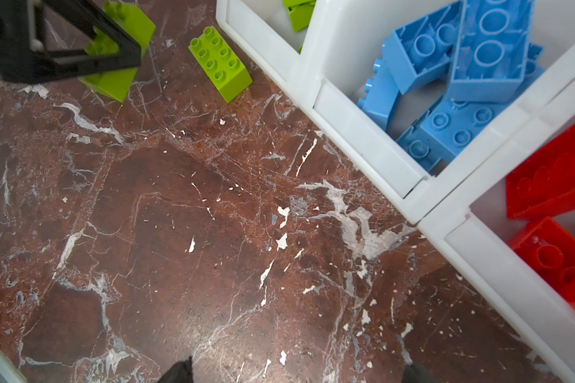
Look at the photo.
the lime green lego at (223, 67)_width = 3 cm
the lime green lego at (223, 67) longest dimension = 7 cm
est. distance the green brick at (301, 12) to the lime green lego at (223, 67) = 8 cm
